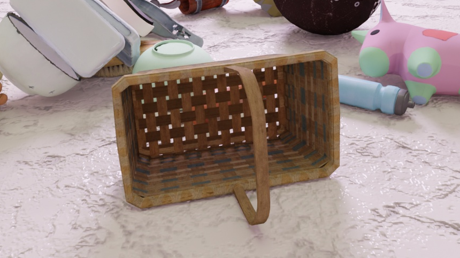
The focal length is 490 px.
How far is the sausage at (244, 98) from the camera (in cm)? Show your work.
Edges: (192, 79), (277, 105)
Real span parallel to the image plane ~ 13.1 cm
Span in pixels = sqrt((277 - 192)**2 + (105 - 79)**2) = 89 px
Distance from the camera = focal length * real span / span in pixels = 490 * 13.1 / 89 = 72.1 cm
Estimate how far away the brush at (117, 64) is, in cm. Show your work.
Edges: (98, 77), (160, 40)
Real span parallel to the image plane ~ 12.9 cm
Span in pixels = sqrt((160 - 98)**2 + (77 - 40)**2) = 72 px
Distance from the camera = focal length * real span / span in pixels = 490 * 12.9 / 72 = 87.8 cm
